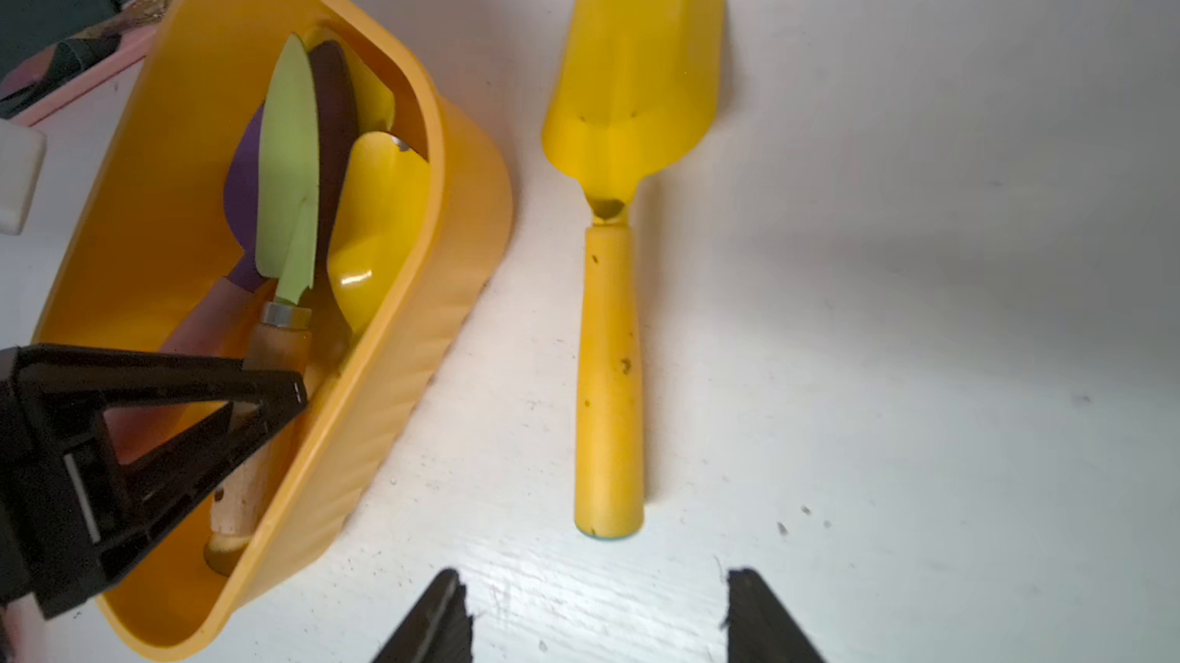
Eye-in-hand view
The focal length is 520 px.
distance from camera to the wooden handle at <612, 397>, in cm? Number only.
17.2
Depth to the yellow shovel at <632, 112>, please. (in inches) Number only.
6.7
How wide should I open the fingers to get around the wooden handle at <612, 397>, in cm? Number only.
2.1
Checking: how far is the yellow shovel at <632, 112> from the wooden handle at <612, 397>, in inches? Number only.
3.5
